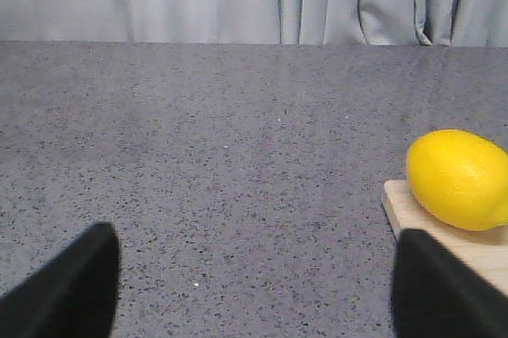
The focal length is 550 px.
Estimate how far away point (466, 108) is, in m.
0.619
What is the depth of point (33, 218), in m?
0.436
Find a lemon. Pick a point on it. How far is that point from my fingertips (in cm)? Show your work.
Where the fingertips would meet: at (258, 264), depth ≈ 11.6 cm
Lemon: at (466, 181), depth ≈ 38.1 cm
Forward = object depth − fingertip depth = 38.1 − 11.6 = 26.5 cm
Right of the fingertips ≈ 14.1 cm
Down from the fingertips ≈ 1.9 cm
Distance = √(forward² + right² + down²) = √(26.5² + 14.1² + 1.9²) = 30.1 cm
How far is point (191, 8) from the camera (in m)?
0.739
